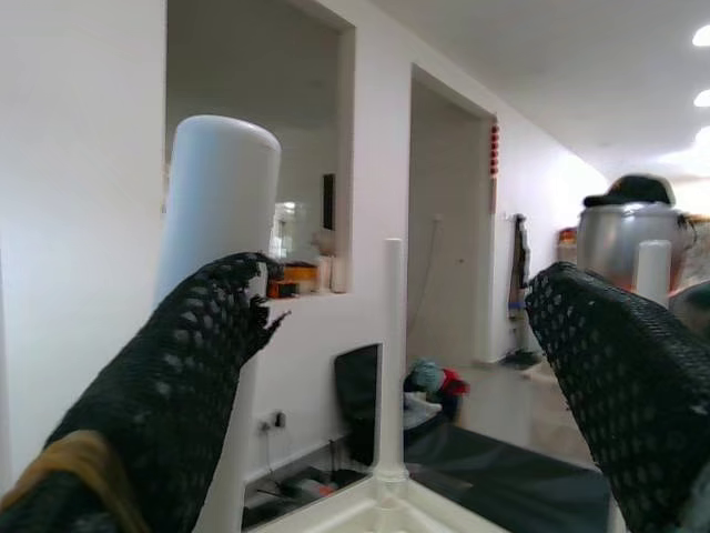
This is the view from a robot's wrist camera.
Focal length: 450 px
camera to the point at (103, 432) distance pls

62mm

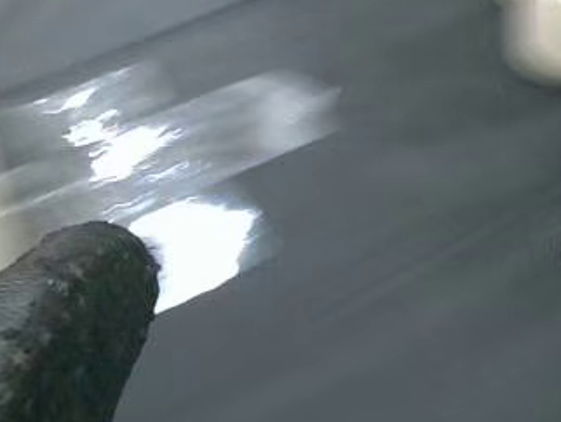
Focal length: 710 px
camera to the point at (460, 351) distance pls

194mm

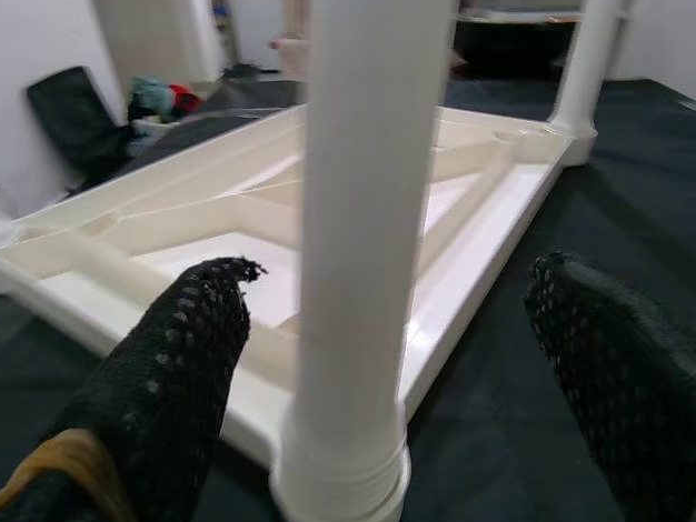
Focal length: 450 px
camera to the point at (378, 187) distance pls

101mm

